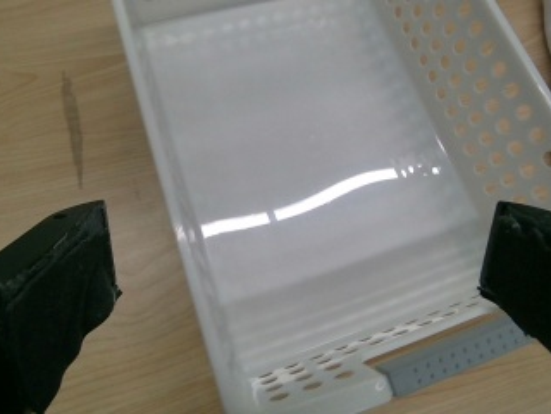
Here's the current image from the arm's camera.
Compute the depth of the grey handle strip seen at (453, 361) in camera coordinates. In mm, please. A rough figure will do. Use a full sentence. In camera coordinates, the grey handle strip seen at (453, 361) has a depth of 160 mm.
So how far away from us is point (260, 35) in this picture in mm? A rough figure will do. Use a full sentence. In camera coordinates, point (260, 35) has a depth of 296 mm.
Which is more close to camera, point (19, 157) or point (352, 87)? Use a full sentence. Looking at point (19, 157) and point (352, 87), the camera sits closer to point (19, 157).
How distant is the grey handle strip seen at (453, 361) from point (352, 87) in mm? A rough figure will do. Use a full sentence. The distance separating point (352, 87) and the grey handle strip seen at (453, 361) is roughly 205 mm.
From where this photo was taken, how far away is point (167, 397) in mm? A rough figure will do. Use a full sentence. From the viewpoint of this photo, point (167, 397) is 215 mm away.
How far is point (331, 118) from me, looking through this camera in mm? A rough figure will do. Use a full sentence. Relative to the camera, point (331, 118) sits at a depth of 281 mm.
